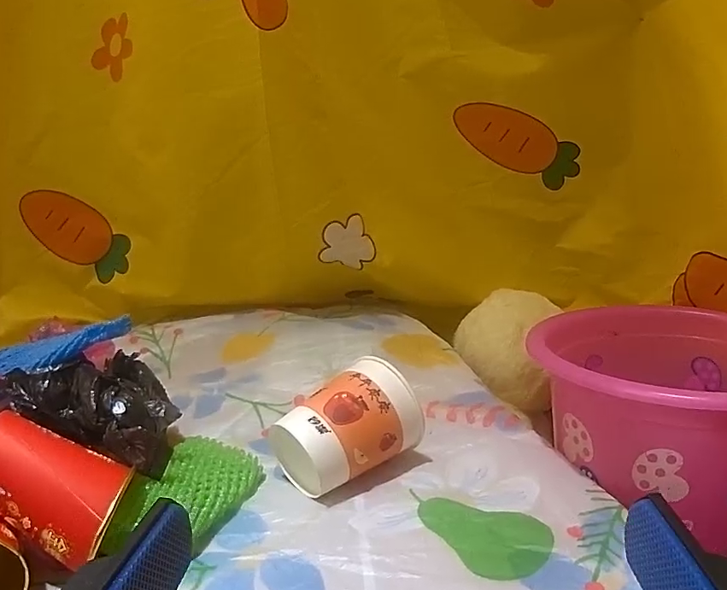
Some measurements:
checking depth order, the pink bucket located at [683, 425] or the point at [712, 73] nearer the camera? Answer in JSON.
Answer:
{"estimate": "pink bucket located at [683, 425]"}
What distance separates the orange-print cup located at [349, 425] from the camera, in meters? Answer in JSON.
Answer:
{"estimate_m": 0.305}
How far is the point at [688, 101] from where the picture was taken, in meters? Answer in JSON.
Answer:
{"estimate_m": 0.505}
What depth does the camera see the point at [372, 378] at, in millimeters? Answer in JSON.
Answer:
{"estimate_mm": 329}
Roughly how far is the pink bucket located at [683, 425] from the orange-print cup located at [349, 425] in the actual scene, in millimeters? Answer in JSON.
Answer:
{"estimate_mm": 194}
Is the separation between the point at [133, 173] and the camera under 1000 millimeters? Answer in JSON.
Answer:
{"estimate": true}
